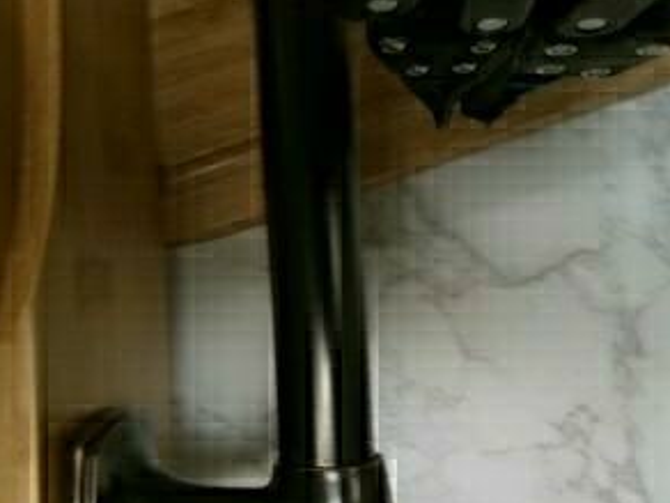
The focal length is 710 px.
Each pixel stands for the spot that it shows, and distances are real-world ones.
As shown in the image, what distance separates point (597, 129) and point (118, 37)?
6.12 inches

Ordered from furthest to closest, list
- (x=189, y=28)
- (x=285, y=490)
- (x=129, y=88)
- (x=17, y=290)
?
(x=189, y=28) > (x=129, y=88) > (x=285, y=490) > (x=17, y=290)

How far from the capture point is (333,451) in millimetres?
154

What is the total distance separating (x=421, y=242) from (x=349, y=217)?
80mm

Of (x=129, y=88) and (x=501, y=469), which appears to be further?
(x=501, y=469)

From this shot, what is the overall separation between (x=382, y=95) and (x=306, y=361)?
0.10 meters

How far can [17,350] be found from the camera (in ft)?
0.42

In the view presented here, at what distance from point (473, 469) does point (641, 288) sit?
0.266 ft

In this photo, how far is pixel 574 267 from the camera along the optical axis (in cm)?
23.6

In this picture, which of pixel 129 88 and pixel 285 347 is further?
pixel 129 88

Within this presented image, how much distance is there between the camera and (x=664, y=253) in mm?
235

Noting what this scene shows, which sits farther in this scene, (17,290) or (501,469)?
(501,469)

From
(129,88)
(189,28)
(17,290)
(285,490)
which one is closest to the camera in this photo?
(17,290)

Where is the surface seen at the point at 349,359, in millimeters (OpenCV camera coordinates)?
(3, 24, 158)

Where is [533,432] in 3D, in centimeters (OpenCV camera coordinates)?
(6.5, 5.9, 23.2)

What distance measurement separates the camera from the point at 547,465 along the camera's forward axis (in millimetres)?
231

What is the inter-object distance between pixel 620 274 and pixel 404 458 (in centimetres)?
9.3

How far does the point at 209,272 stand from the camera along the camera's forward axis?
0.24 m

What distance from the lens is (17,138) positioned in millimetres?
141

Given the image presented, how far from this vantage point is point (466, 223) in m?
0.24

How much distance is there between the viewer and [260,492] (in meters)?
0.16

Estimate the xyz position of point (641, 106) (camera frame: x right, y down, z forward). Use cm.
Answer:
(10.3, -4.9, 24.0)
